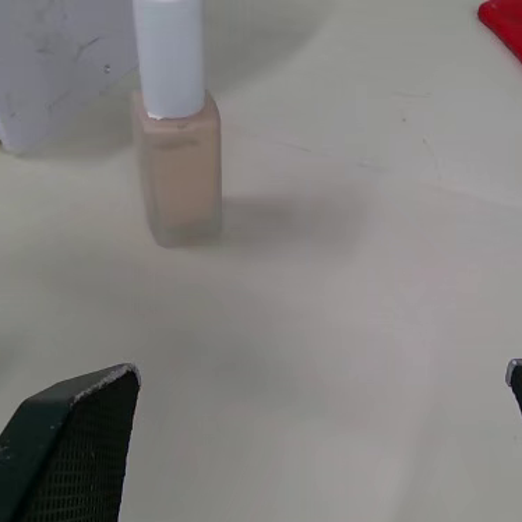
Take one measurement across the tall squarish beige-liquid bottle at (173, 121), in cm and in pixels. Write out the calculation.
Actual size ≈ 3.4 cm
Opposite edges: (133, 125), (219, 117)
Size in pixels = sqrt((219 - 133)^2 + (125 - 117)^2) = 86 px
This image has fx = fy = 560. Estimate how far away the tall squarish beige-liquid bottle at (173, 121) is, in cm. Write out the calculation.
Depth = focal length * actual size / size in pixels = 560 * 3.4 / 86 = 22.1 cm
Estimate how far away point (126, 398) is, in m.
0.10
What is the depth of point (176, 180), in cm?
23.0
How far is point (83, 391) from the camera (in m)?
0.08
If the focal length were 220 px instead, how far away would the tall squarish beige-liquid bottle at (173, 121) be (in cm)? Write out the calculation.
Depth = focal length * actual size / size in pixels = 220 * 3.4 / 86 = 8.7 cm
